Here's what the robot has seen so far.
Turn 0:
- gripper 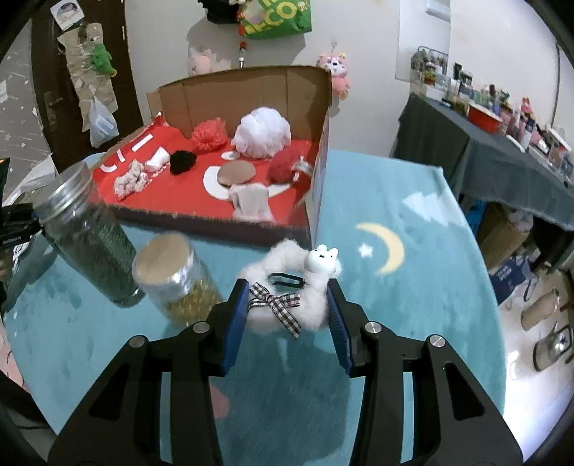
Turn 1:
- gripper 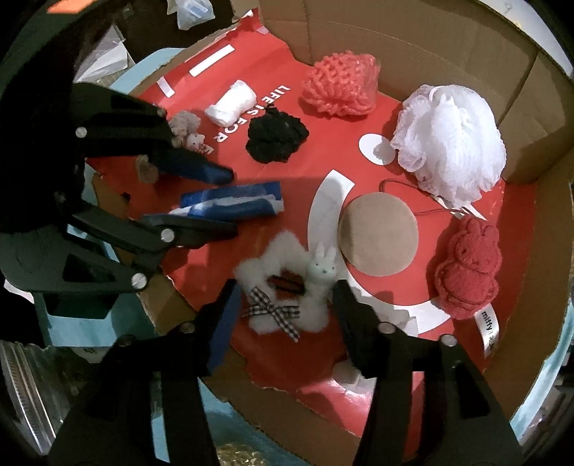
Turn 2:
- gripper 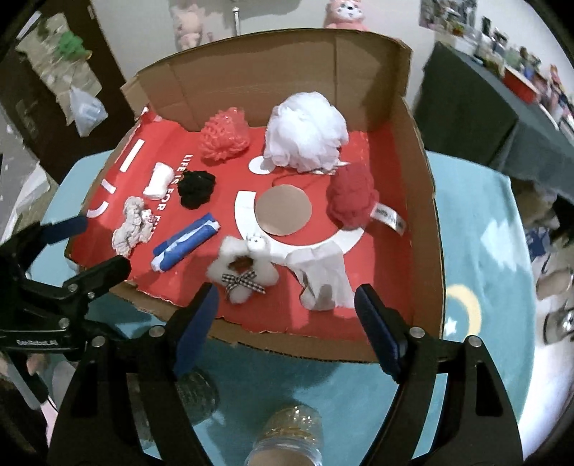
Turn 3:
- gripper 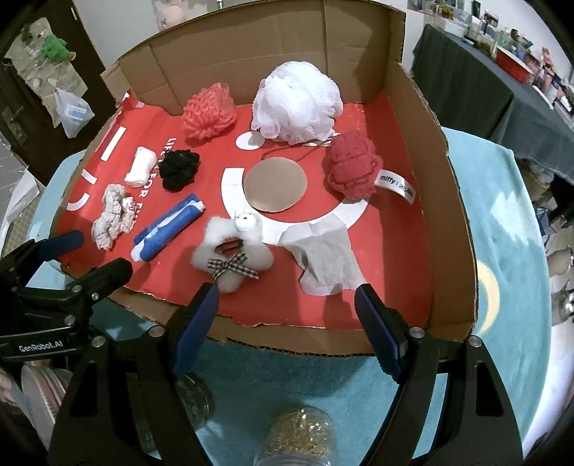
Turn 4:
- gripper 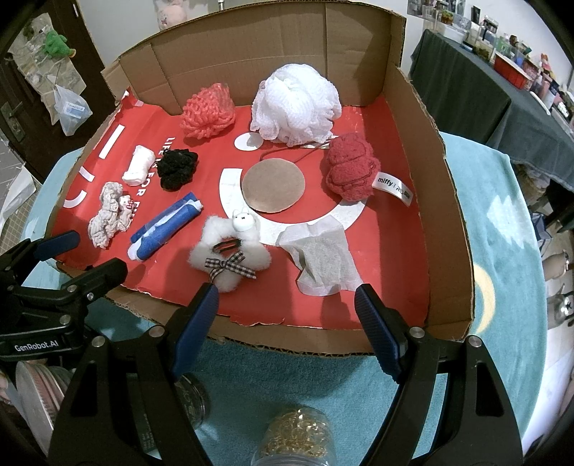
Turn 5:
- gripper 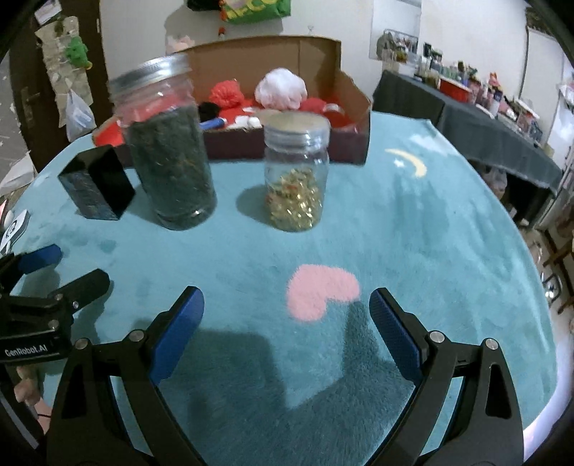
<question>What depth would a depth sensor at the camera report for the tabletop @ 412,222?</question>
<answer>Around 170 mm</answer>
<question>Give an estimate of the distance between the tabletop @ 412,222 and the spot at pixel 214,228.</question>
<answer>Around 165 mm</answer>
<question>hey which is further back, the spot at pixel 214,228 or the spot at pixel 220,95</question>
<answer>The spot at pixel 220,95</answer>
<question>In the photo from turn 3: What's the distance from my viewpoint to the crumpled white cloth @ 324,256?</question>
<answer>Around 140 mm</answer>
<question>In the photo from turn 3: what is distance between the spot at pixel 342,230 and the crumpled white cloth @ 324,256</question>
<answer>Around 25 mm</answer>
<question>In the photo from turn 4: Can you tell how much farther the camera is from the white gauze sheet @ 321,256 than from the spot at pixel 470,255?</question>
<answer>Around 65 mm</answer>
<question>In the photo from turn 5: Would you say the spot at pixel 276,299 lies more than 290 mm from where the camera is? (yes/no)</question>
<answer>No</answer>
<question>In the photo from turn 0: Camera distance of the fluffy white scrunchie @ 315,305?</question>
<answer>Around 107 mm</answer>
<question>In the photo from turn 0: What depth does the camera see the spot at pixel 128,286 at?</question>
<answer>Around 153 mm</answer>
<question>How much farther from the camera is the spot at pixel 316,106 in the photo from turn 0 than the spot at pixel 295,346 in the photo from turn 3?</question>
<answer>227 mm</answer>
